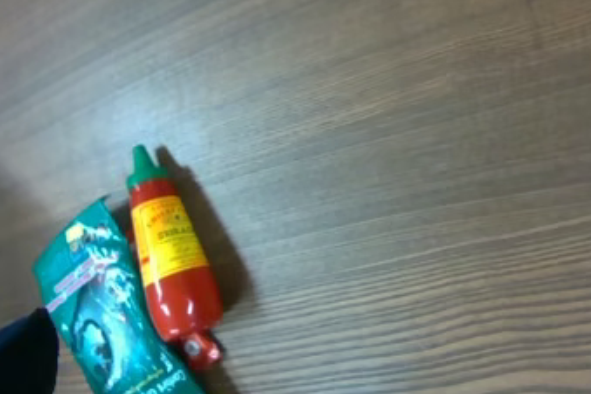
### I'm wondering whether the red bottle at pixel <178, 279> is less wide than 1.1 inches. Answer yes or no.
no

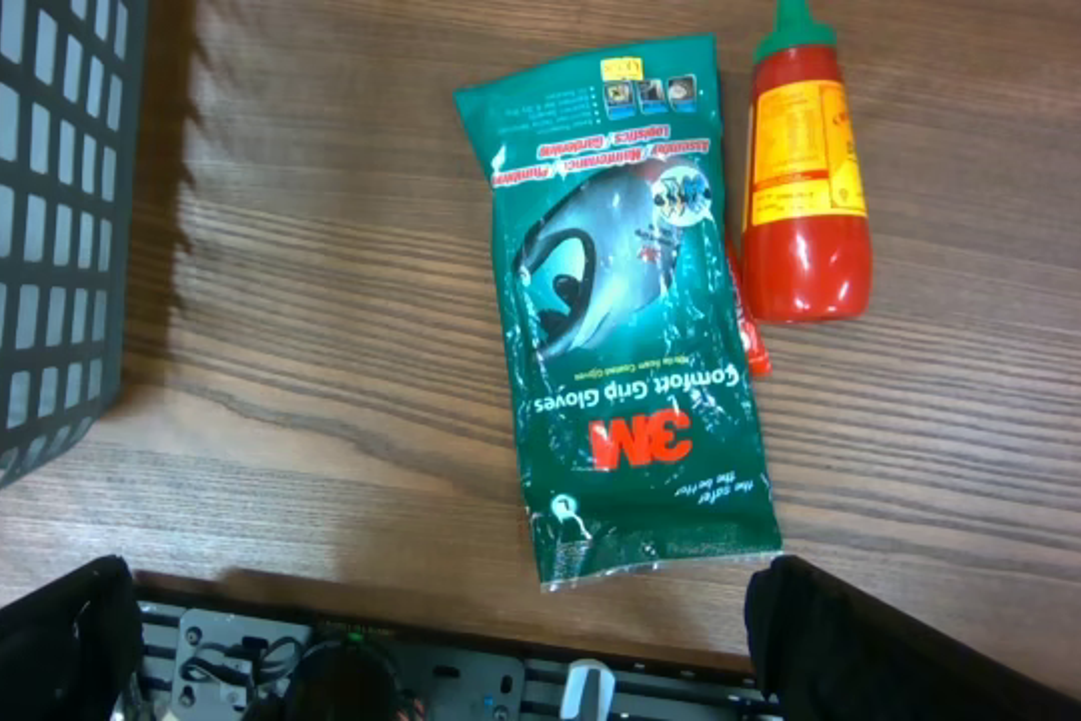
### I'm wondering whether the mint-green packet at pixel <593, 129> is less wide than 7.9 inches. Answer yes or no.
yes

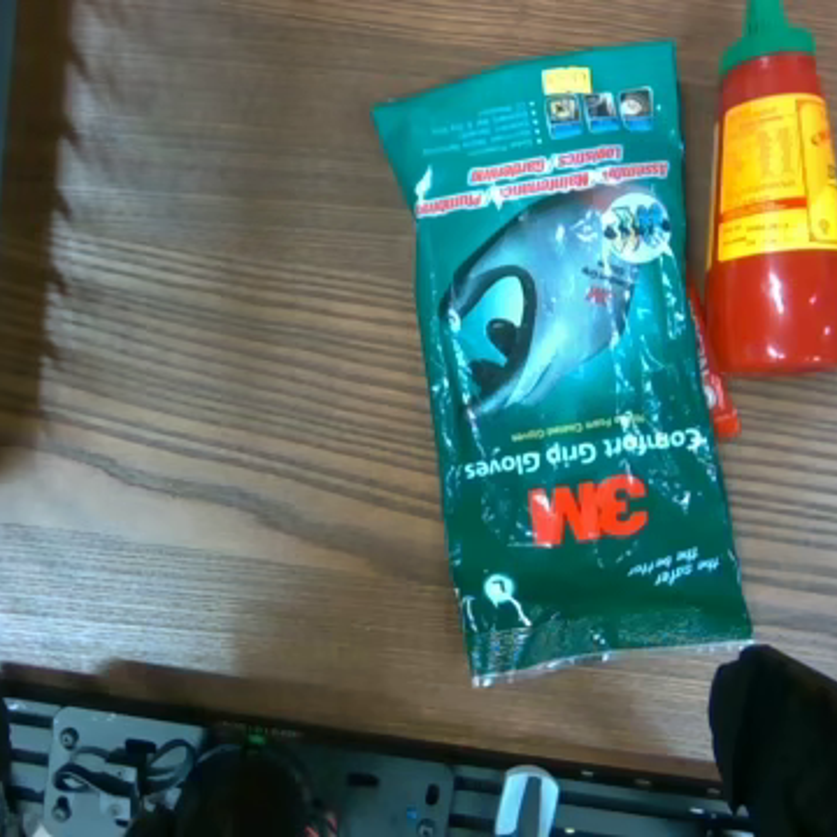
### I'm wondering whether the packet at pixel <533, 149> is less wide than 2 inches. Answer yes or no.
no

